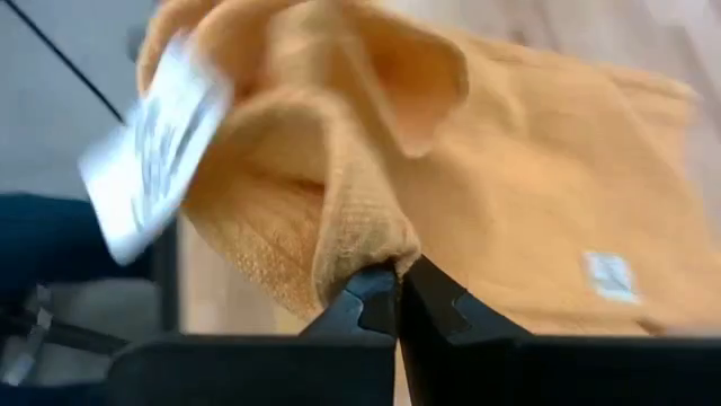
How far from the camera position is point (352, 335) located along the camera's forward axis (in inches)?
2.26

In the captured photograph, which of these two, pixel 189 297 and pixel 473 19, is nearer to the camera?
pixel 189 297

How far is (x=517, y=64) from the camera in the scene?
0.913ft

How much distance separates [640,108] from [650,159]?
1.69 inches

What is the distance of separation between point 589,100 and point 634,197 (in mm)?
77

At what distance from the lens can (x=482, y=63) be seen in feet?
0.899

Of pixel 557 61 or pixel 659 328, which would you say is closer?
pixel 659 328

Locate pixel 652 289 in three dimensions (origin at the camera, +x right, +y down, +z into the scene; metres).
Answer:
(0.180, 0.053, 0.222)

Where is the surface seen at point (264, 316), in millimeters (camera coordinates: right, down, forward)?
(-63, 75, 240)

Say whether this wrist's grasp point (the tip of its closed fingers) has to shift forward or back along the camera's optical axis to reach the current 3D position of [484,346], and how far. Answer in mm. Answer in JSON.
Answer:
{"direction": "back", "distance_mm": 57}

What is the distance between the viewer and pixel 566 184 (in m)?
0.248

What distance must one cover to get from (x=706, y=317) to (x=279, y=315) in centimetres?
26.1

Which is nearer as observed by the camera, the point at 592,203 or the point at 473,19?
the point at 592,203

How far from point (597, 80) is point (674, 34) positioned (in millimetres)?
87

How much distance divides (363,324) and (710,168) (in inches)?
12.59

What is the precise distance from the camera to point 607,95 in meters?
0.268

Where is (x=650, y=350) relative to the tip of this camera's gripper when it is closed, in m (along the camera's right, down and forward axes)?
(0.017, -0.004, -0.075)

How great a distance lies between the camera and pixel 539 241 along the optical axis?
229 millimetres

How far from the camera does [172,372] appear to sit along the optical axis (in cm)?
3.4

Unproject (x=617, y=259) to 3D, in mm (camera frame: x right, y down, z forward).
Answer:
(164, 36, 229)

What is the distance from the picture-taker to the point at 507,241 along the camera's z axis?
226mm

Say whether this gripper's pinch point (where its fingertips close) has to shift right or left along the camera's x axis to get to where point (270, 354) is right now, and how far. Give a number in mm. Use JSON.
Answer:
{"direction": "left", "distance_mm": 19}

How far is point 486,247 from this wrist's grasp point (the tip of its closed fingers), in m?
0.131

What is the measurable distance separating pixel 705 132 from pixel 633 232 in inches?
4.13

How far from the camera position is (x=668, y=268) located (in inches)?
9.00
